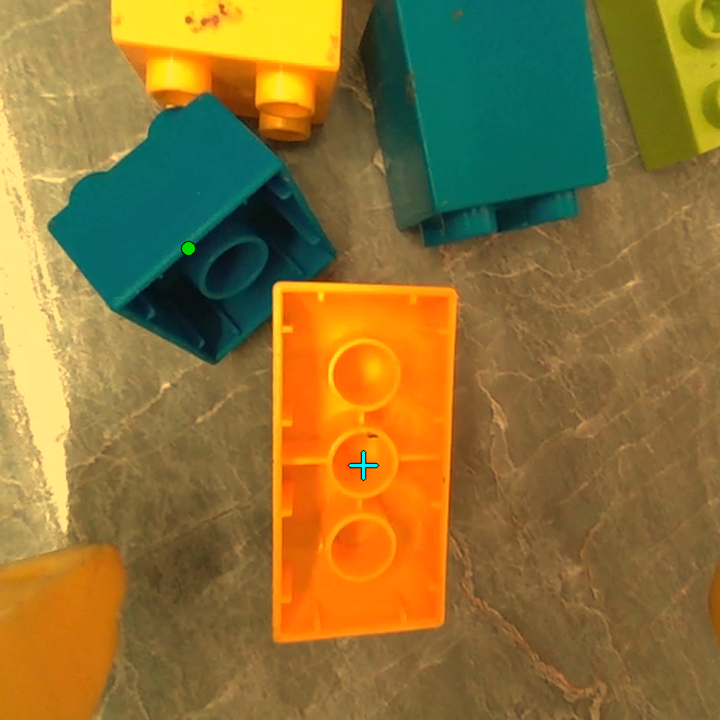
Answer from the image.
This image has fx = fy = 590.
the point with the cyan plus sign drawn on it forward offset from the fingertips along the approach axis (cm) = 2.0
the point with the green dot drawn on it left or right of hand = left
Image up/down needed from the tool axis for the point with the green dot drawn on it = up
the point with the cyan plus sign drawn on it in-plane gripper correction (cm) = left by 1.0; up by 0.7
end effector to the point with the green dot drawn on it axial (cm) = 1.2
